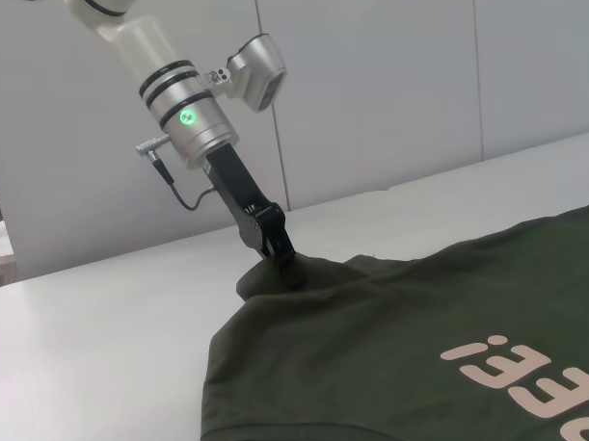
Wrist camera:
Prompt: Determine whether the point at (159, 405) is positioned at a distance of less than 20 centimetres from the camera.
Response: Nope.

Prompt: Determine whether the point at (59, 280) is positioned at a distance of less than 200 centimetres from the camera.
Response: Yep.

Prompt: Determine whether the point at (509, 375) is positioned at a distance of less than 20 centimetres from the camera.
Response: Nope.

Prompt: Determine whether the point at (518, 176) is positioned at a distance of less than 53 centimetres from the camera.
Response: Nope.

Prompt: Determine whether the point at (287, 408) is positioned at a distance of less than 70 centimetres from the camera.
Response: Yep.

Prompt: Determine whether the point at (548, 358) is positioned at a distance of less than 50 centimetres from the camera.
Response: Yep.

